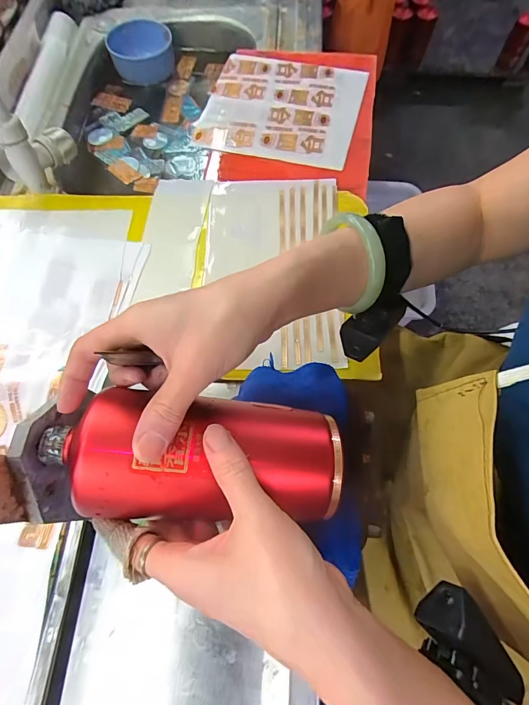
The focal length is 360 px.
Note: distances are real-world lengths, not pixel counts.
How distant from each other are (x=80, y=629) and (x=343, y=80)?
74.0 centimetres

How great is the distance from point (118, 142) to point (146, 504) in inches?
23.15

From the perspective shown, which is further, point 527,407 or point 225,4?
point 225,4

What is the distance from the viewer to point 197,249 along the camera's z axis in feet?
1.386

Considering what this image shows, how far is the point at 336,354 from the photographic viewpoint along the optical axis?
14.46 inches

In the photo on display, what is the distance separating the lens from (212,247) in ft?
1.388

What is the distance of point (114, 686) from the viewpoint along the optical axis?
0.917 feet

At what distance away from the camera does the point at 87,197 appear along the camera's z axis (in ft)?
1.498

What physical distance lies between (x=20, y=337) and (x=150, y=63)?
547 mm

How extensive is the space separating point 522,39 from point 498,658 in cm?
222.6

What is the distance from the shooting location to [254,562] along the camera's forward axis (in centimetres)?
17.1

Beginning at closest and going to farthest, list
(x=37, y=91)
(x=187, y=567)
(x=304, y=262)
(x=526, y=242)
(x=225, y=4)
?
1. (x=187, y=567)
2. (x=304, y=262)
3. (x=526, y=242)
4. (x=37, y=91)
5. (x=225, y=4)

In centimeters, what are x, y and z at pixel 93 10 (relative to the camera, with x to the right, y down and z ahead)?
(-30.4, -60.9, 63.4)

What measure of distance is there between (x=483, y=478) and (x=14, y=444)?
0.876ft

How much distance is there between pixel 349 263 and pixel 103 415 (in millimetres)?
194

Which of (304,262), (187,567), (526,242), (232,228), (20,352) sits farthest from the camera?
(232,228)

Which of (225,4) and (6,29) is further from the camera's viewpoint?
(225,4)

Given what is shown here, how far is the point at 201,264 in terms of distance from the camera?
1.364 ft

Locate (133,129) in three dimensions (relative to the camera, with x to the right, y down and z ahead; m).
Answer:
(-0.218, -0.370, 0.591)

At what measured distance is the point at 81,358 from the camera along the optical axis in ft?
0.757

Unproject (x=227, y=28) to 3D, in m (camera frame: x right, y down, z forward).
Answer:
(-0.067, -0.583, 0.641)

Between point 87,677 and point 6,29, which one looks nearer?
point 87,677

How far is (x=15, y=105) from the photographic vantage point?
555 mm
